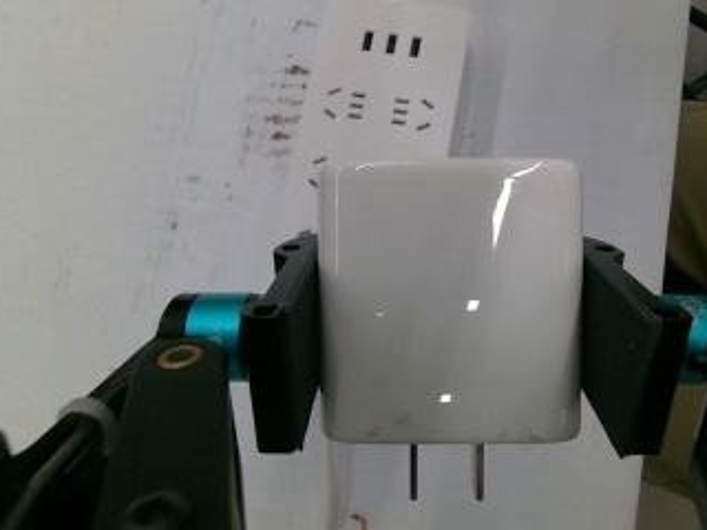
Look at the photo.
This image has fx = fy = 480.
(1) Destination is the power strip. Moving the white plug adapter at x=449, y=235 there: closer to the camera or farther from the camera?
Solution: farther
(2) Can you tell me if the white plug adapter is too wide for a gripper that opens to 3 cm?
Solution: yes
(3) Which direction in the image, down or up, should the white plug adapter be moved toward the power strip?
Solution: up
